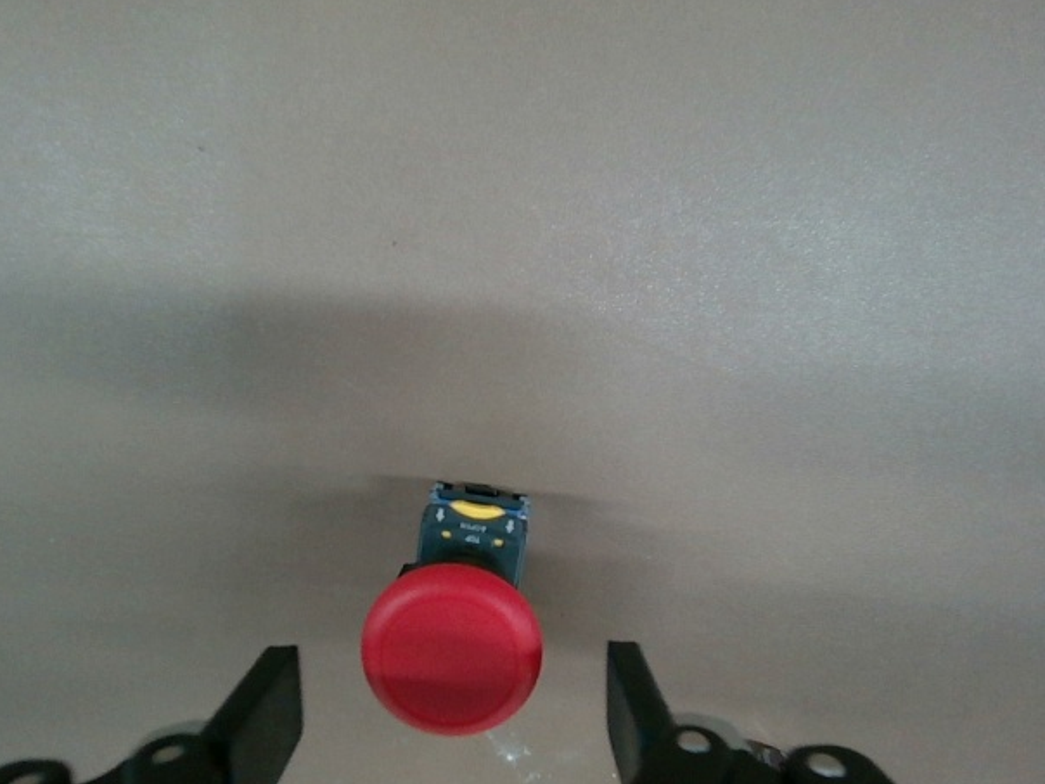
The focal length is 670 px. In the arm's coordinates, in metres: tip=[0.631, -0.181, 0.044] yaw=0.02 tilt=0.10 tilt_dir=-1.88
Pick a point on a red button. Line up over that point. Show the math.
Red button: at (454, 649)
Spot straight below the gripper: (454, 671)
Gap right in the picture ≈ 0.002 m
Gap up in the picture ≈ 0.019 m
Picture right, in the arm's axes = (cos(yaw), sin(yaw)) = (cos(0.02), sin(0.02)) = (1.000, 0.020)
Picture up, in the arm's axes = (-sin(yaw), cos(yaw)) = (-0.020, 1.000)
Move = gap right * picture right + gap up * picture up = 0.002 * (1.000, 0.020) + 0.019 * (-0.020, 1.000) = (0.002, 0.019) m
Goal = tip + move = (0.631, -0.181) + (0.002, 0.019) = (0.633, -0.162) m
Distance to move = sqrt(0.002^2 + 0.019^2) = 0.019 m
Lined up before moving (within 0.02 m)? 0.019 < 0.02, so yes
